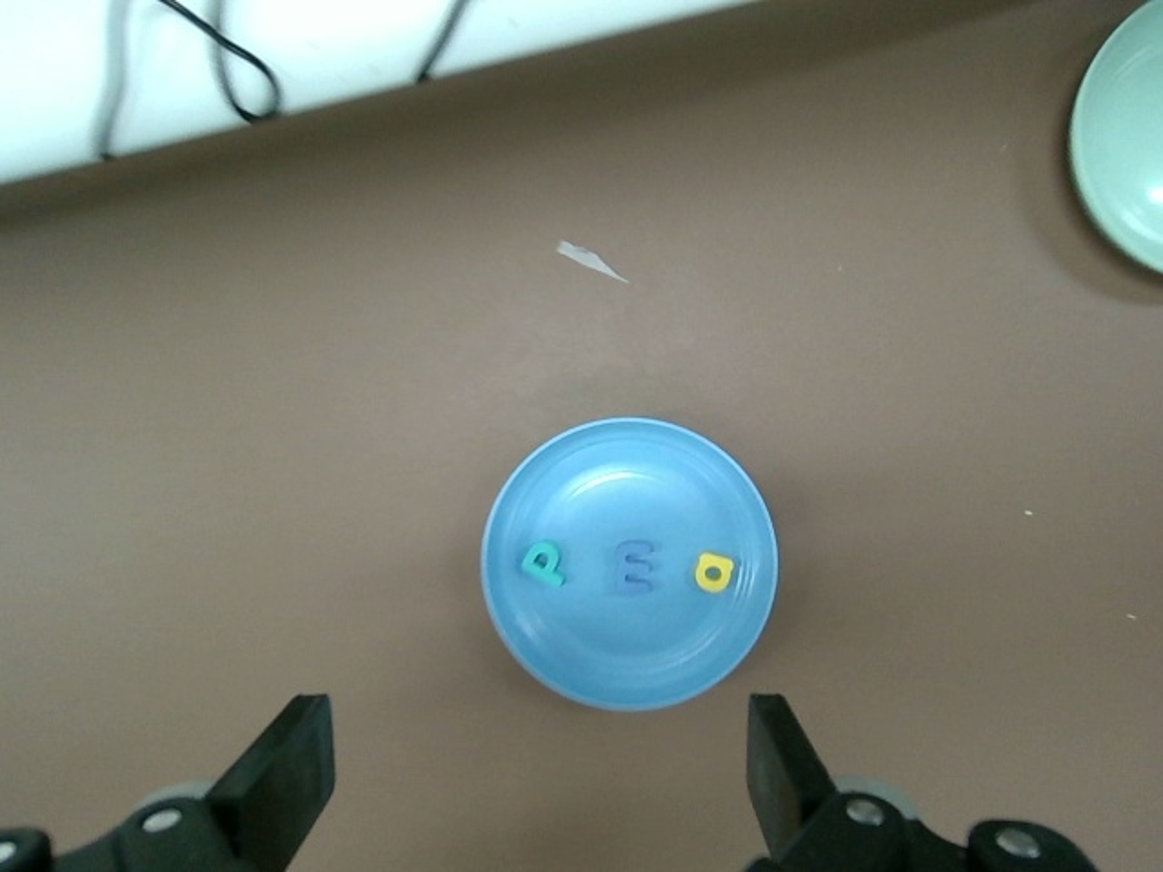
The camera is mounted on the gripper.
The real width of the blue plate @ (631, 558) is roughly 19.8 cm.
